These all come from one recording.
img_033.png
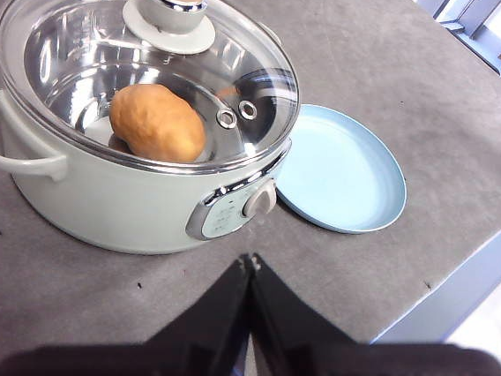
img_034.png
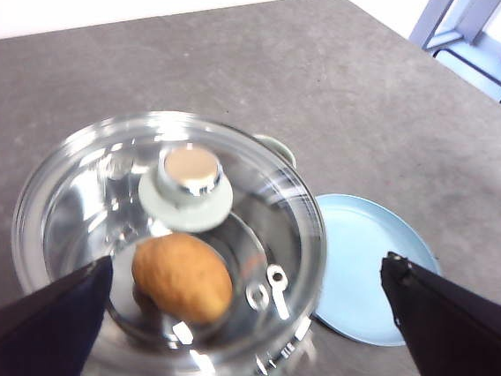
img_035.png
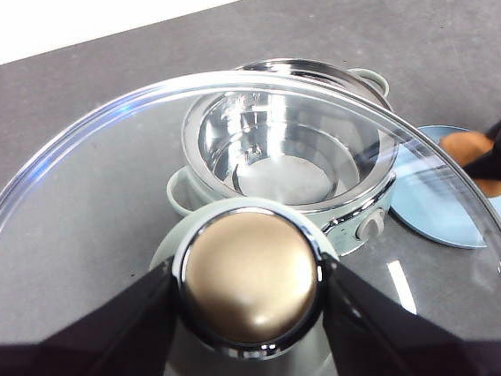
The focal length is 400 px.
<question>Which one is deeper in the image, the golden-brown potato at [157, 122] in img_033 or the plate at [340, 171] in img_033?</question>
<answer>plate</answer>
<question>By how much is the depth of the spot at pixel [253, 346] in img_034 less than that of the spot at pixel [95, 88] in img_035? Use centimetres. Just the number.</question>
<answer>43.4</answer>
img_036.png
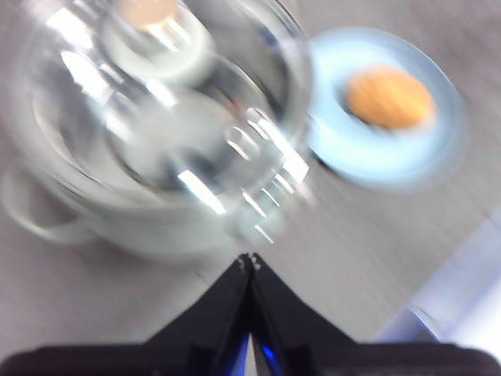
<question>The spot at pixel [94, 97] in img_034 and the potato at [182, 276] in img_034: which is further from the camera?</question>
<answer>spot at pixel [94, 97] in img_034</answer>
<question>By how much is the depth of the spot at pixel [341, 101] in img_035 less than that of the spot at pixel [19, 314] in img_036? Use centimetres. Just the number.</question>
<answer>18.4</answer>
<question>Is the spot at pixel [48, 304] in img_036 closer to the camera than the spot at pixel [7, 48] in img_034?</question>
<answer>Yes.</answer>
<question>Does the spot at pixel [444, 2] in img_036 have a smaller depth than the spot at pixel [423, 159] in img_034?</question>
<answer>Yes.</answer>
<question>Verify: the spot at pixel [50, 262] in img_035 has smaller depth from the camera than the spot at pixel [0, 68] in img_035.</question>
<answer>Yes.</answer>
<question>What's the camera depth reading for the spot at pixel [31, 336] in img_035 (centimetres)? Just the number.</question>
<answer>44.5</answer>
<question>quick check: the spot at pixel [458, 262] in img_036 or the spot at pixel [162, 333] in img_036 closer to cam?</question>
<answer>spot at pixel [162, 333] in img_036</answer>
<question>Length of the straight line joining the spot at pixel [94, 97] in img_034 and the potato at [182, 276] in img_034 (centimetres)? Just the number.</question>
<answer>38.4</answer>
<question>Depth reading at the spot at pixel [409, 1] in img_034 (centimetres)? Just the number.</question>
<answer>134.7</answer>
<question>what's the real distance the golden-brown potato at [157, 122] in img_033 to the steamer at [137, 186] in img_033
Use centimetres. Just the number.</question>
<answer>8.2</answer>
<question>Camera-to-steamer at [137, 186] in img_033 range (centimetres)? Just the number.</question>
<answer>26.6</answer>
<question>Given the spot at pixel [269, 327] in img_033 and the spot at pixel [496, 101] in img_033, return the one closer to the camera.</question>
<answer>spot at pixel [269, 327] in img_033</answer>
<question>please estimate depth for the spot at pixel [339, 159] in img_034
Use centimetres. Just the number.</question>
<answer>62.7</answer>
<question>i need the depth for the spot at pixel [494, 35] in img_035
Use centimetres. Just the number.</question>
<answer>75.3</answer>
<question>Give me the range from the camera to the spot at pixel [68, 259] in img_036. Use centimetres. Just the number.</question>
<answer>39.9</answer>
